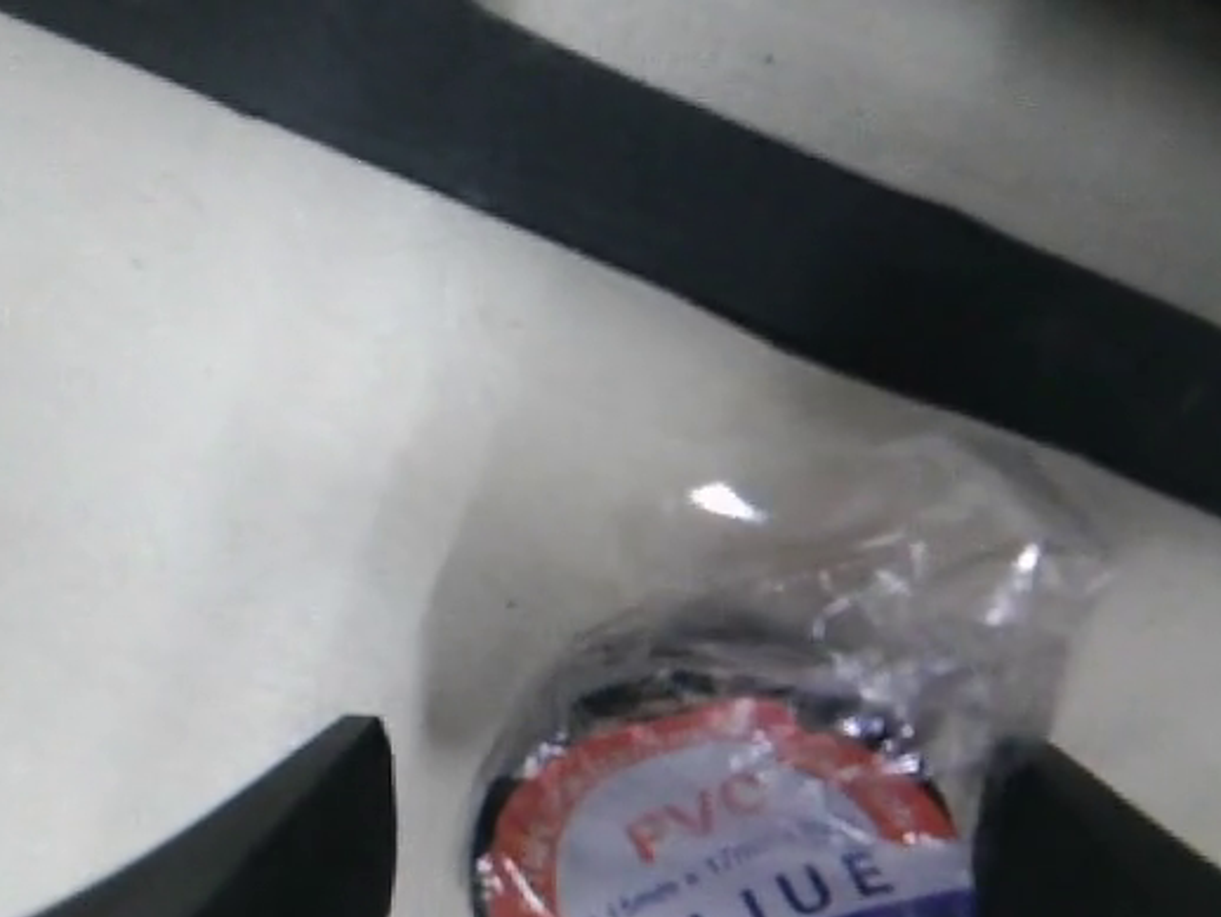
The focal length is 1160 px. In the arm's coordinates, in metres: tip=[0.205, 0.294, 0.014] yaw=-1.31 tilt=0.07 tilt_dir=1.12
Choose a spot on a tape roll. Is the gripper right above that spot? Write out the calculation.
Tape roll: at (731, 906)
Where the gripper would land: (672, 848)
Offset right in the image ~ 0.006 m
Offset up in the image ~ -0.007 m
Image right, in the arm's axes = (cos(yaw), sin(yaw)) = (cos(-1.31), sin(-1.31)) = (0.258, -0.966)
Image up, in the arm's axes = (-sin(yaw), cos(yaw)) = (0.966, 0.258)
Move = offset right * image right + offset up * image up = 0.006 * (0.258, -0.966) + (-0.007) * (0.966, 0.258) = (-0.005, -0.008) m
New position = tip + move = (0.205, 0.294) + (-0.005, -0.008) = (0.200, 0.286) m
Length of the move = sqrt((-0.005)**2 + (-0.008)**2) = 0.009 m
Lined up (within 0.02 m)? 0.009 < 0.02, so yes
